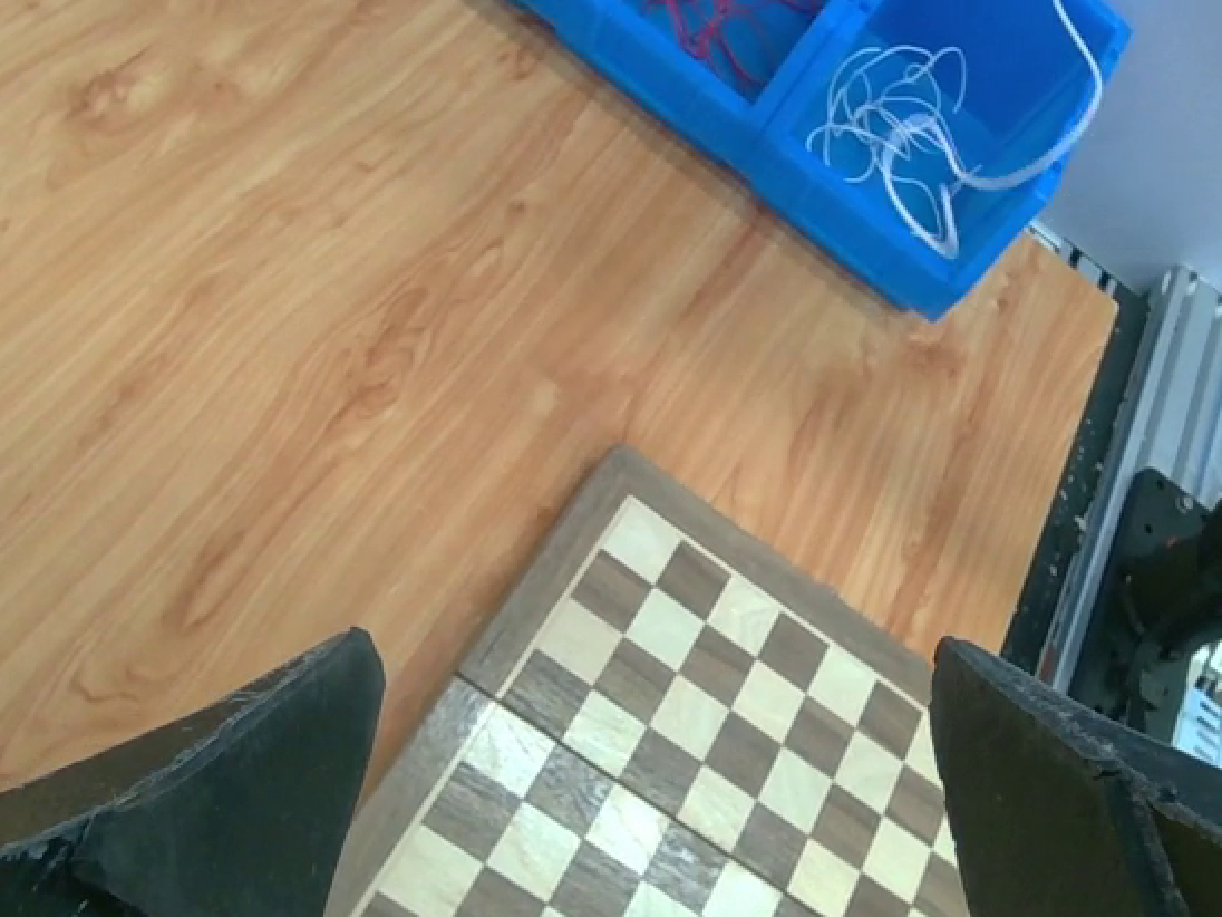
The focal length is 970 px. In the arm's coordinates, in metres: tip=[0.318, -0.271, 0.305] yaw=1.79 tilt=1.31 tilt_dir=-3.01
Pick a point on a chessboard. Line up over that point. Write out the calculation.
Chessboard: at (652, 891)
Where the gripper would land: (433, 841)
Gap right in the image ≈ 0.094 m
Gap up in the image ≈ -0.016 m
Image right, in the arm's axes = (cos(yaw), sin(yaw)) = (cos(1.79), sin(1.79)) = (-0.217, 0.976)
Image up, in the arm's axes = (-sin(yaw), cos(yaw)) = (-0.976, -0.217)
Move = gap right × image right + gap up × image up = 0.094 × (-0.217, 0.976) + (-0.016) × (-0.976, -0.217) = (-0.005, 0.095) m
Goal = tip + move = (0.318, -0.271) + (-0.005, 0.095) = (0.313, -0.176) m
Distance to move = √((-0.005)² + 0.095²) = 0.095 m
Lined up before the move (within 0.02 m)? 0.095 ≥ 0.02, so no
